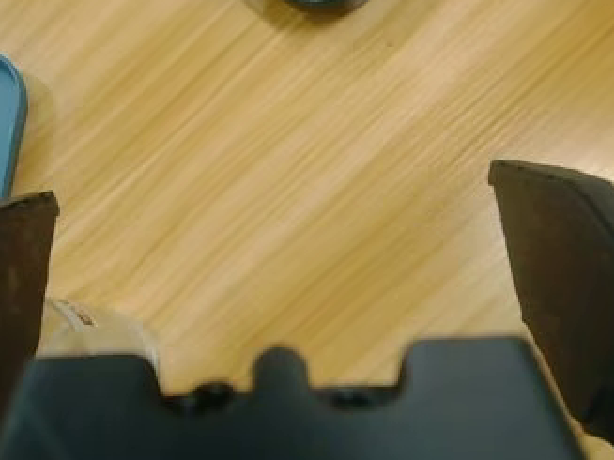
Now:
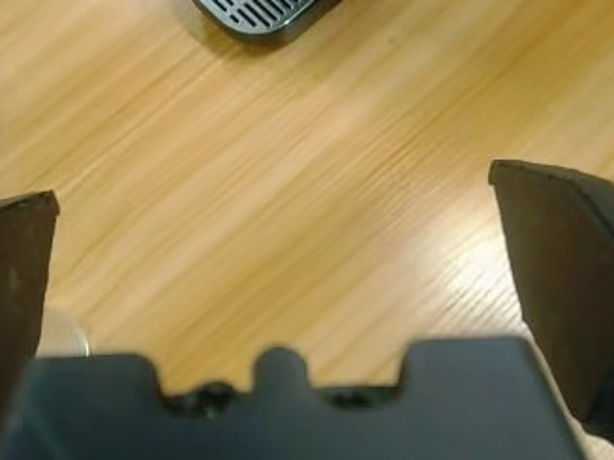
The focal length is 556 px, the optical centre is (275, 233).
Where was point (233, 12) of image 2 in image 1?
out of view
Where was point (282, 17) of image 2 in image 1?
out of view
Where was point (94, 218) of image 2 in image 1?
[156, 215]
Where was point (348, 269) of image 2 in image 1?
[433, 265]
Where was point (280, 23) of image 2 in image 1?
out of view
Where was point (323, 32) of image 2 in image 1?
out of view
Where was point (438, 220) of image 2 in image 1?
hidden
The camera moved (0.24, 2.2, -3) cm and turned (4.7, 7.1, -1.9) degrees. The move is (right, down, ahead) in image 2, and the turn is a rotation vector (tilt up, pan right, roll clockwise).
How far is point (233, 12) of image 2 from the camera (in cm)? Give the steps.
Match in image 1: out of view, so can't triangulate
Depth ≈ 34.6 cm
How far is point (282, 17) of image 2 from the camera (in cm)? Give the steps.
Match in image 1: out of view, so can't triangulate
Depth ≈ 34.4 cm
